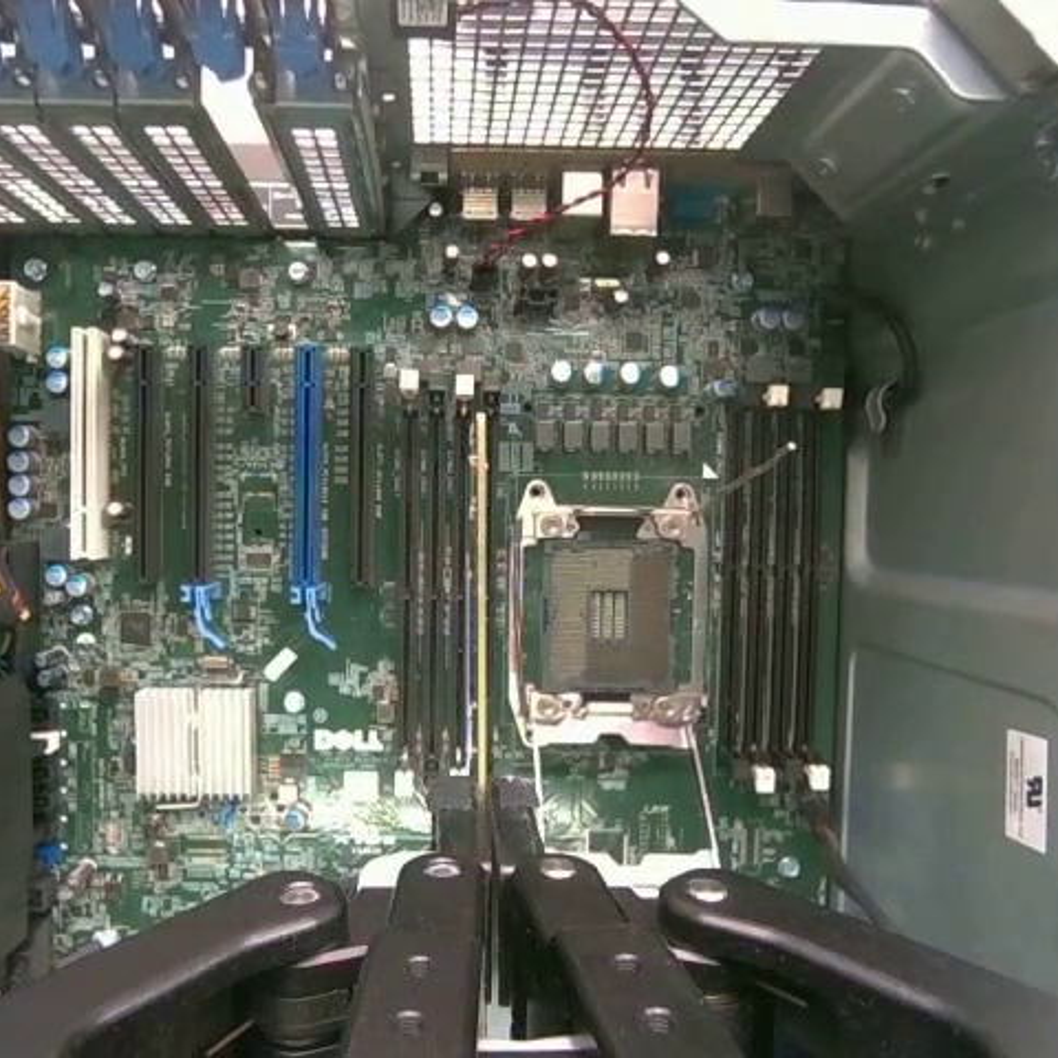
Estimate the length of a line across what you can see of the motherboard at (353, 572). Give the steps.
Physical span ≈ 30.3 cm
Edges: (46, 594), (837, 540)
Apparent span = √((837 - 46)² + (594 - 540)²) = 793 px
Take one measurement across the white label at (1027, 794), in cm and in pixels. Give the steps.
Physical span ≈ 3.0 cm
Edges: (1027, 735), (1027, 845)
Apparent span = 845 - 735 = 110 px
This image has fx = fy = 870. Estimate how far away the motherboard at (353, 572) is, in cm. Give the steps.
Depth = focal length · physical span / apparent span = 870 · 30.3 / 793 = 33.2 cm
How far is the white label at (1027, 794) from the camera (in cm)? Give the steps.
Depth = focal length · physical span / apparent span = 870 · 3.0 / 110 = 23.7 cm
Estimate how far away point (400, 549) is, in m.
0.333
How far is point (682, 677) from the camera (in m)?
0.337
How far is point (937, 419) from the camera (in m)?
0.284
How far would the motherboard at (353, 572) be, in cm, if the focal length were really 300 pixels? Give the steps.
Depth = focal length · physical span / apparent span = 300 · 30.3 / 793 = 11.5 cm
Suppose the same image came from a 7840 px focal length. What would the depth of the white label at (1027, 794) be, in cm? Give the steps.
Depth = focal length · physical span / apparent span = 7840 · 3.0 / 110 = 213.8 cm
